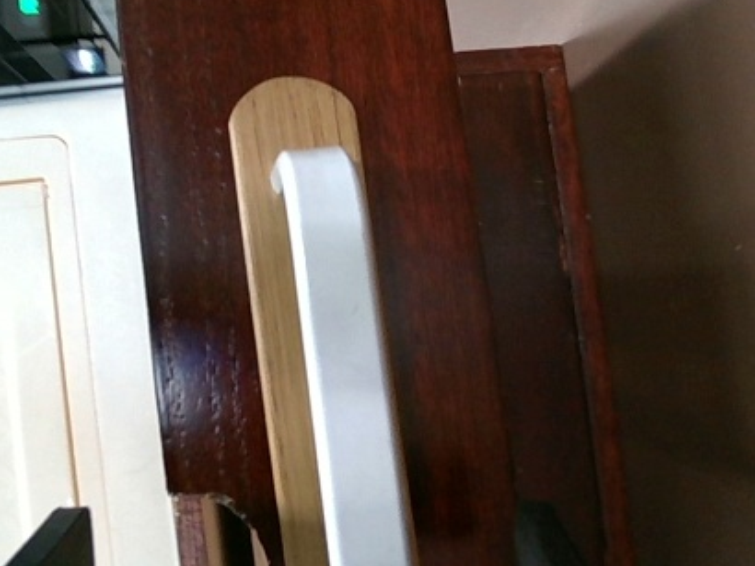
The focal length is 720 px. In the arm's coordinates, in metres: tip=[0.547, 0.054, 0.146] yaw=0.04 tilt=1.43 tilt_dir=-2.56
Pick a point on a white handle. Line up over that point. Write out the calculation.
White handle: pixel (352, 428)
Spot straight below the gripper: (298, 480)
Error right in the picture ≈ 0.012 m
Error up in the picture ≈ 0.034 m
Picture right, in the arm's axes = (cos(yaw), sin(yaw)) = (cos(0.04), sin(0.04)) = (0.999, 0.040)
Picture up, in the arm's axes = (-sin(yaw), cos(yaw)) = (-0.040, 0.999)
Move = error right × picture right + error up × picture up = 0.012 × (0.999, 0.040) + 0.034 × (-0.040, 0.999) = (0.011, 0.034) m
Target = tip + move = (0.547, 0.054) + (0.011, 0.034) = (0.558, 0.088) m
Length of the move = √(0.011² + 0.034²) = 0.036 m
Lined up already (within 0.02 m)? 0.036 ≥ 0.02, so no
